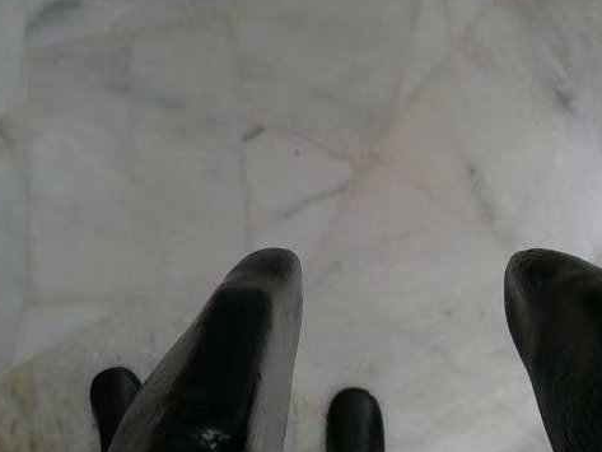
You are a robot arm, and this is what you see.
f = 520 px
What is the depth value of pixel (x=164, y=232)? Measure in inches. Digits only.
28.0
Checking: how far is pixel (x=43, y=298) from my camera right now? Measure in inches. Digits only.
28.3
For this image, determine the depth of pixel (x=446, y=231). Measure in inches. Digits only.
26.3
Is pixel (x=441, y=240) less than 10 inches out from the lens? Reply YES or NO.
NO
